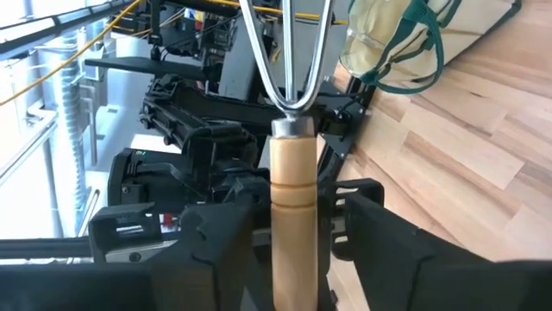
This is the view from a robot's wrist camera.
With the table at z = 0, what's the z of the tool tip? I'd estimate 34.8 cm.
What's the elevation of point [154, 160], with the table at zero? It's 40.5 cm up.
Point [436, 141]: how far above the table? It's 0.0 cm up.
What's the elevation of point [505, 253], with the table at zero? It's 0.0 cm up.
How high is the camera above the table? It's 40.0 cm up.
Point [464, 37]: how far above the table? It's 4.2 cm up.
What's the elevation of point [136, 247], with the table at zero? Its height is 40.8 cm.
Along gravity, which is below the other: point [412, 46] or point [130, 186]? Point [412, 46] is lower.
